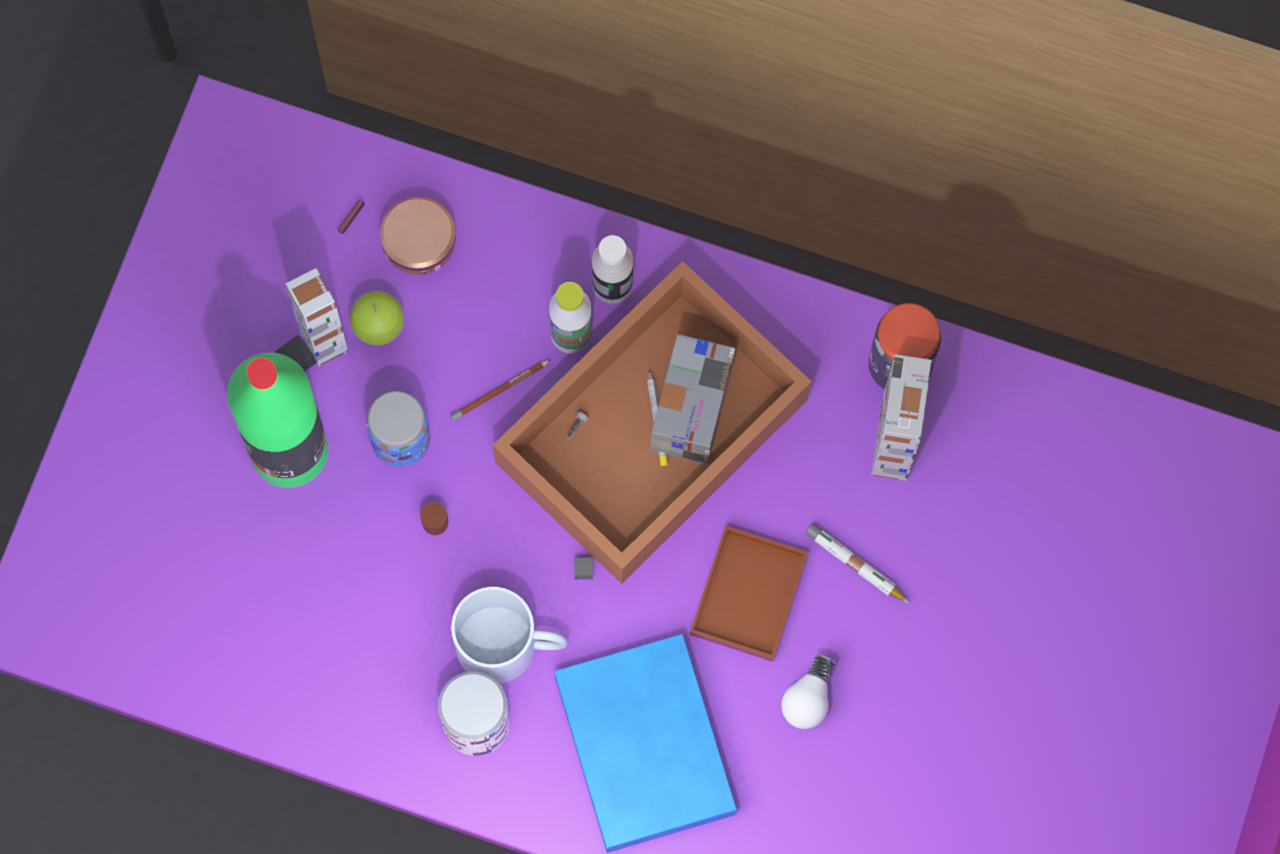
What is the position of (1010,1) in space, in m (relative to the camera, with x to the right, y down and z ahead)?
(0.401, -0.461, 3.616)

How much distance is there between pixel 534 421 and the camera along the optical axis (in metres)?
3.695

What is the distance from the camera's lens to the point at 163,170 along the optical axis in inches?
151.37

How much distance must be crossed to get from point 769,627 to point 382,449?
1.548ft

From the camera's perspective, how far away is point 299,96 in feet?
15.312

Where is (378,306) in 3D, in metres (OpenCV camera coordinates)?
(-0.293, -0.135, 3.744)

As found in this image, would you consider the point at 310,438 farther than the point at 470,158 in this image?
No

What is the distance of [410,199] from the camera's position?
3802 mm

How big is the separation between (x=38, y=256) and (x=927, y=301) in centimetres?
122.6

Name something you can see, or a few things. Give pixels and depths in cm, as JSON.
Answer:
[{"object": "can", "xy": [418, 236], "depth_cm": 378.9}, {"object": "bulb", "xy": [809, 695], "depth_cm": 363.7}]

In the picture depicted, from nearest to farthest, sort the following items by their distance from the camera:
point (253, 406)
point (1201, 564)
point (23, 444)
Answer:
point (253, 406)
point (1201, 564)
point (23, 444)

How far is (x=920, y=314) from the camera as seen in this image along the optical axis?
3.674 m

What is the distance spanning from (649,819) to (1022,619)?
0.477m

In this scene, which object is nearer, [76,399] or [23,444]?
[76,399]

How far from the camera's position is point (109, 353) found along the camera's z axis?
3786 millimetres

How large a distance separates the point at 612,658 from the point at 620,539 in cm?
14.8

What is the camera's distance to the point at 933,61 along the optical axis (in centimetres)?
384.2

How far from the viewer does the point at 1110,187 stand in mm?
4021
